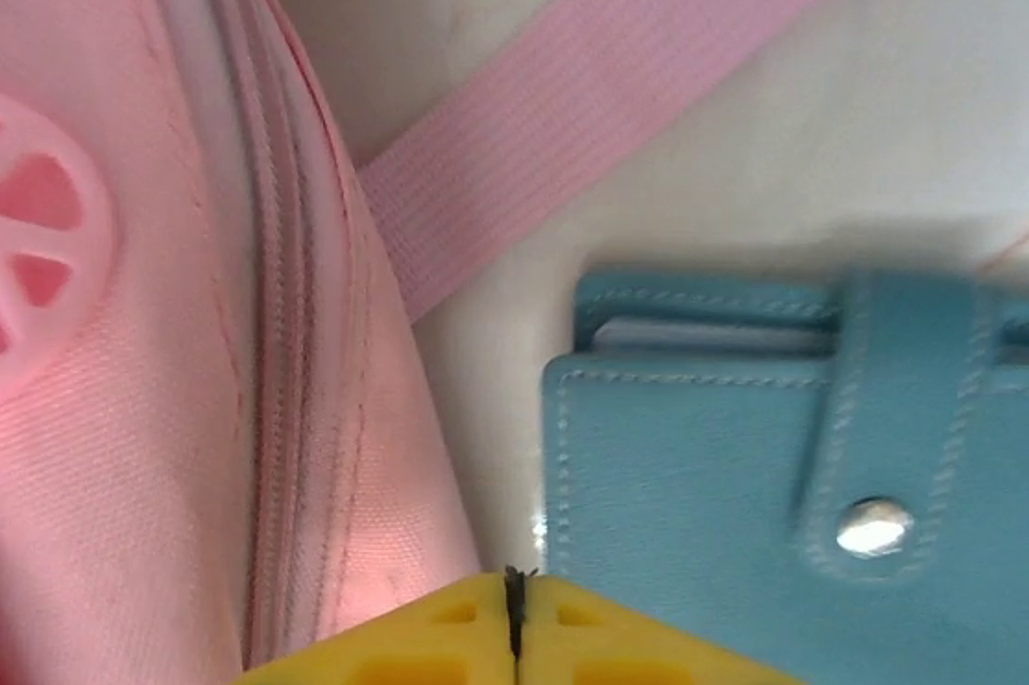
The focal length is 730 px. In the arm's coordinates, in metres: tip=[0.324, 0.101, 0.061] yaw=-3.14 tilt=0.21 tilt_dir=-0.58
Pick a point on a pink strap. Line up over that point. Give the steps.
Pink strap: at (625, 76)
Spot straight below the gripper: (554, 482)
Offset right in the picture ~ 0.008 m
Offset up in the picture ~ 0.065 m
Picture right, in the arm's axes = (cos(yaw), sin(yaw)) = (cos(-3.14), sin(-3.14)) = (-1.000, -0.002)
Picture up, in the arm's axes = (-sin(yaw), cos(yaw)) = (0.002, -1.000)
Move = offset right * picture right + offset up * picture up = 0.008 * (-1.000, -0.002) + 0.065 * (0.002, -1.000) = (-0.008, -0.065) m
New position = tip + move = (0.324, 0.101) + (-0.008, -0.065) = (0.316, 0.036) m
Distance to move = sqrt((-0.008)**2 + (-0.065)**2) = 0.065 m
Already lined up (within 0.02 m)? 0.065 >= 0.02, so no
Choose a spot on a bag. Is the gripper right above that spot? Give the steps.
Bag: at (108, 372)
Spot straight below the gripper: (554, 482)
Offset right in the picture ~ -0.044 m
Offset up in the picture ~ 0.034 m
Picture right, in the arm's axes = (cos(yaw), sin(yaw)) = (cos(-3.14), sin(-3.14)) = (-1.000, -0.002)
Picture up, in the arm's axes = (-sin(yaw), cos(yaw)) = (0.002, -1.000)
Move = offset right * picture right + offset up * picture up = -0.044 * (-1.000, -0.002) + 0.034 * (0.002, -1.000) = (0.044, -0.034) m
New position = tip + move = (0.324, 0.101) + (0.044, -0.034) = (0.368, 0.067) m
Distance to move = sqrt(0.044**2 + (-0.034)**2) = 0.056 m
Lined up (within 0.02 m)? 0.056 >= 0.02, so no
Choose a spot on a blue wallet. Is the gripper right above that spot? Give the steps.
Blue wallet: at (810, 519)
Spot straight below the gripper: (554, 482)
Offset right in the picture ~ 0.043 m
Offset up in the picture ~ -0.003 m
Picture right, in the arm's axes = (cos(yaw), sin(yaw)) = (cos(-3.14), sin(-3.14)) = (-1.000, -0.002)
Picture up, in the arm's axes = (-sin(yaw), cos(yaw)) = (0.002, -1.000)
Move = offset right * picture right + offset up * picture up = 0.043 * (-1.000, -0.002) + (-0.003) * (0.002, -1.000) = (-0.043, 0.003) m
New position = tip + move = (0.324, 0.101) + (-0.043, 0.003) = (0.281, 0.104) m
Distance to move = sqrt((-0.043)**2 + 0.003**2) = 0.043 m
Lined up (within 0.02 m)? 0.043 >= 0.02, so no
